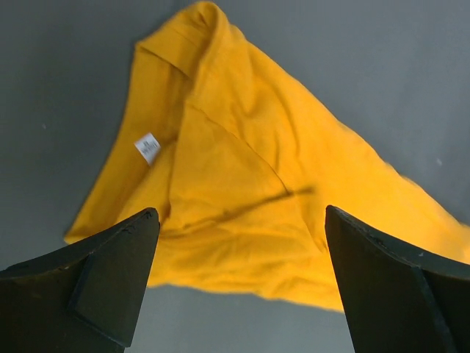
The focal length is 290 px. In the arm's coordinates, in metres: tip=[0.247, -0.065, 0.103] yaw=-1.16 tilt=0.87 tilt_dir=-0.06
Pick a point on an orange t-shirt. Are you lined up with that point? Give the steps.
Orange t-shirt: at (242, 169)
Spot straight below the gripper: (198, 194)
Gap right in the picture ≈ 0.035 m
Gap up in the picture ≈ 0.016 m
Picture right, in the arm's axes = (cos(yaw), sin(yaw)) = (cos(-1.16), sin(-1.16)) = (0.399, -0.917)
Picture up, in the arm's axes = (-sin(yaw), cos(yaw)) = (0.917, 0.399)
Move = gap right · picture right + gap up · picture up = 0.035 · (0.399, -0.917) + 0.016 · (0.917, 0.399) = (0.029, -0.026) m
New position = tip + move = (0.247, -0.065) + (0.029, -0.026) = (0.276, -0.091) m
Length of the move = √(0.029² + (-0.026)²) = 0.039 m
Lined up (within 0.02 m)? 0.039 ≥ 0.02, so no
